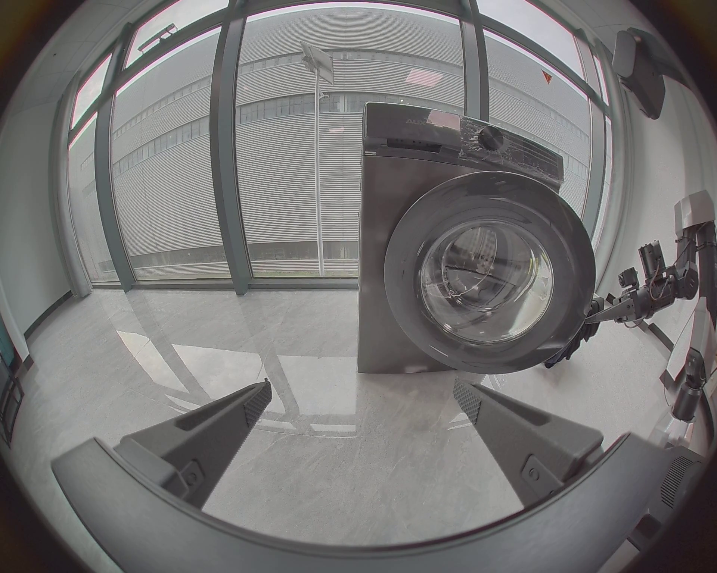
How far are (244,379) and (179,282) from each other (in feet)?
4.043

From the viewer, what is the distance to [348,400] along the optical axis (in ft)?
2.035

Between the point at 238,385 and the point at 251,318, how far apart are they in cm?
45.5

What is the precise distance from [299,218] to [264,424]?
109.2 centimetres

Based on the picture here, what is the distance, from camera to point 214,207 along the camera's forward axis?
105.3 centimetres

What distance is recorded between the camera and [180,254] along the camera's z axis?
3.907 ft

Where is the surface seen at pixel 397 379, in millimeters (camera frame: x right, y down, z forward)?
(153, 361, 699)

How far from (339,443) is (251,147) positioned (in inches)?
59.14

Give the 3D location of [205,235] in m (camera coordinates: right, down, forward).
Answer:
(-1.081, -0.360, 1.141)

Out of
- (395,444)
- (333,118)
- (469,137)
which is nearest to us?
(469,137)

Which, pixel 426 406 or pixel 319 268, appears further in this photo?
pixel 319 268

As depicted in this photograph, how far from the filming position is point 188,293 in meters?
1.223

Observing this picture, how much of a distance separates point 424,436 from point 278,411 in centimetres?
48.6

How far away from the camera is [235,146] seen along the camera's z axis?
0.909m

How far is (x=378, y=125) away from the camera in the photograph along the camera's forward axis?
33.2 cm

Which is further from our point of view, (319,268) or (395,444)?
(319,268)

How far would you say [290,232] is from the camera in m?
1.195

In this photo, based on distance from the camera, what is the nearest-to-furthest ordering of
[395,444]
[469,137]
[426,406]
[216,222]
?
1. [469,137]
2. [395,444]
3. [426,406]
4. [216,222]

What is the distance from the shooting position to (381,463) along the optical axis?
431mm

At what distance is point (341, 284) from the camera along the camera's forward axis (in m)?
1.311

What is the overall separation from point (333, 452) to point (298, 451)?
0.346 ft

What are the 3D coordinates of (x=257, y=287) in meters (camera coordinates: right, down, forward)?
(-0.716, 0.010, 1.293)

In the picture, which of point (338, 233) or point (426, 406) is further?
point (338, 233)
